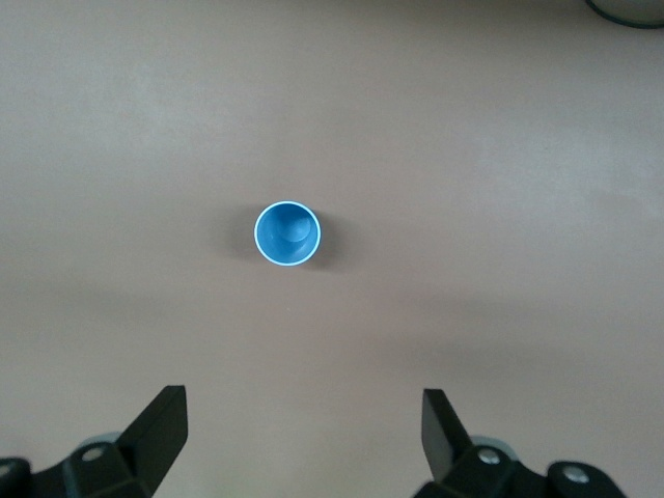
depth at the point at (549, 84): 0.56 m
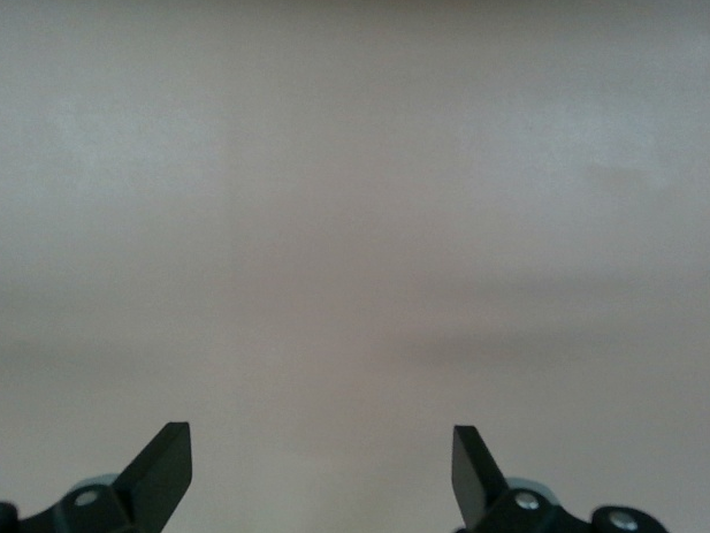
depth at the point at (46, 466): 0.61 m
